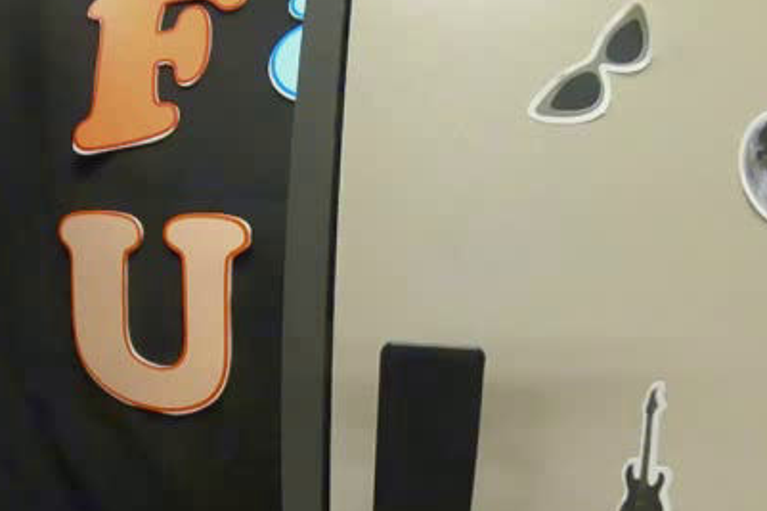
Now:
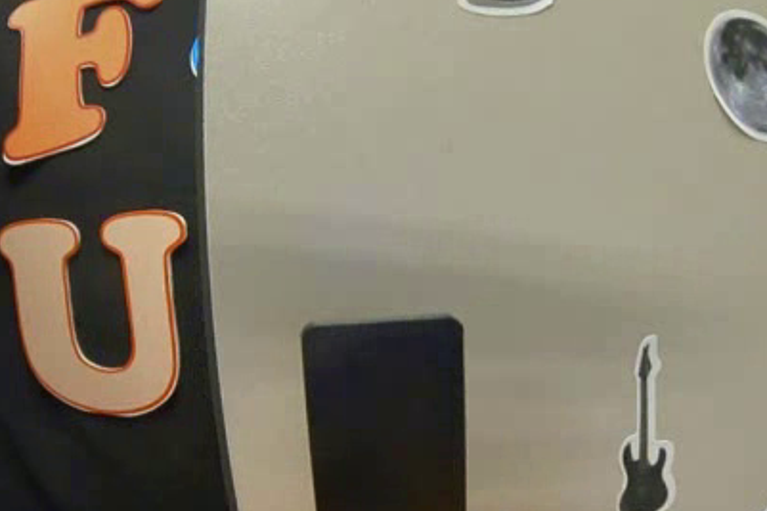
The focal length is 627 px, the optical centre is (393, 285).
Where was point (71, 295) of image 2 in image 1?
[128, 289]
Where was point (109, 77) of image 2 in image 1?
[186, 76]
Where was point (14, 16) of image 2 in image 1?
[94, 6]
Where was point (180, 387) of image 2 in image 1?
[228, 392]
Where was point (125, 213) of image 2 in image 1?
[191, 214]
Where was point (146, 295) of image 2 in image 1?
[203, 297]
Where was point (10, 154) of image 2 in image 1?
[80, 143]
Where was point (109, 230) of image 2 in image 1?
[173, 229]
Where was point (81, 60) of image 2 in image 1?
[159, 56]
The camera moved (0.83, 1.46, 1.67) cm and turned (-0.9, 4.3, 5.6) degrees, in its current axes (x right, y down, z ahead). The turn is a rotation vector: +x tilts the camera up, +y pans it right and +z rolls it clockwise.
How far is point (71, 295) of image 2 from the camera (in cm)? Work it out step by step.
Match in image 1: (128, 289)
Lens distortion: too large to triangulate
Depth by eye ~ 74.2 cm
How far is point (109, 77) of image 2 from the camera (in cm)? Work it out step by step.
Match in image 1: (186, 76)
Lens distortion: too large to triangulate
Depth by eye ~ 70.5 cm
